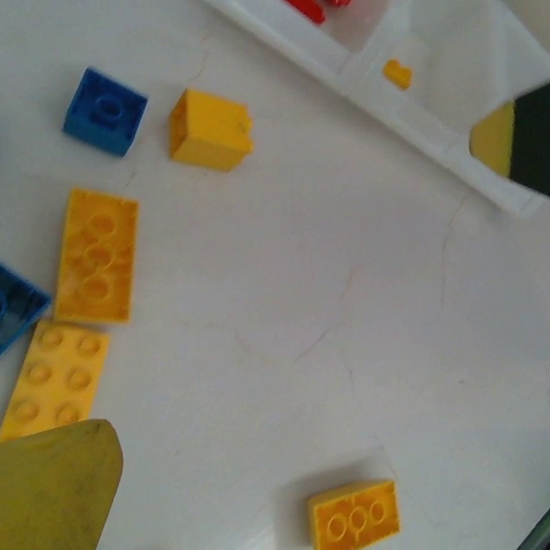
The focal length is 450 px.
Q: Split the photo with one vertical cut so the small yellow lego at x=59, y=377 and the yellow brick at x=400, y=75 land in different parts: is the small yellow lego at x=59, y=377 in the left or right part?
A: left
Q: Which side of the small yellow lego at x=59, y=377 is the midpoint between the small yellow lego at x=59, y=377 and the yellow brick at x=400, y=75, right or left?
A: right
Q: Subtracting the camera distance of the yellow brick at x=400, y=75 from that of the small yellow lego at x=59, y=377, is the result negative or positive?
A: negative
